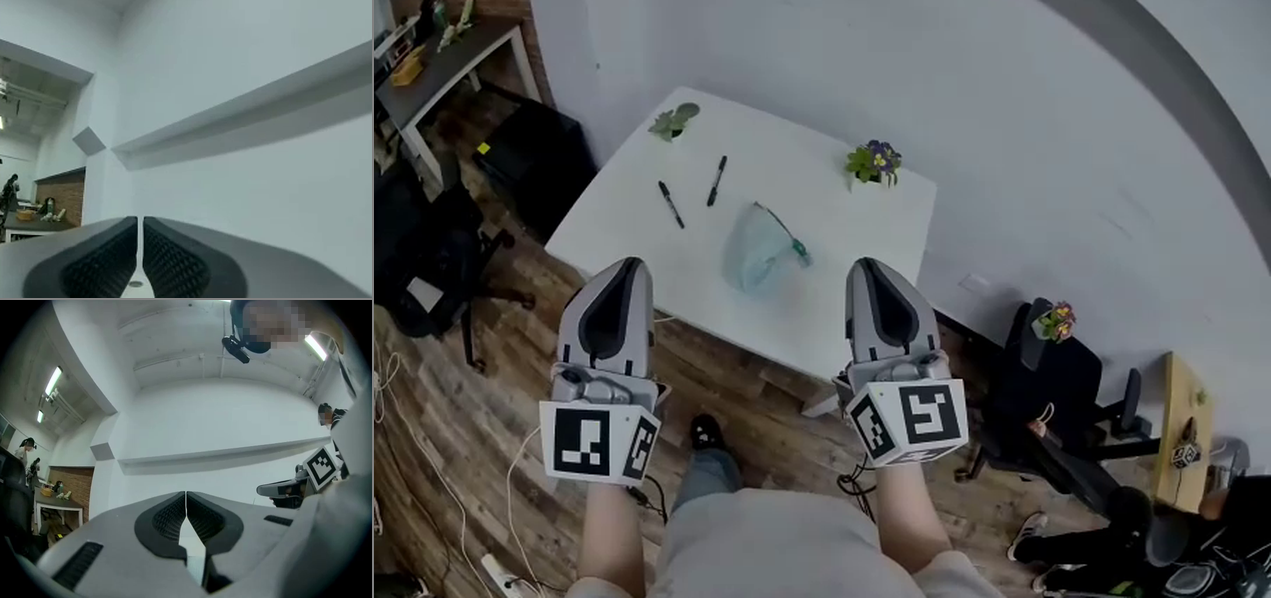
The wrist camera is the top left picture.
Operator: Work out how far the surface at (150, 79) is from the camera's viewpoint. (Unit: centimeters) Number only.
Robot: 104.5
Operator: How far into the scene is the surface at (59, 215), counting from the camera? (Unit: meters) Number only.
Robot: 2.220
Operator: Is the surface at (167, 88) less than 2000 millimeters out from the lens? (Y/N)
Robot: Y.
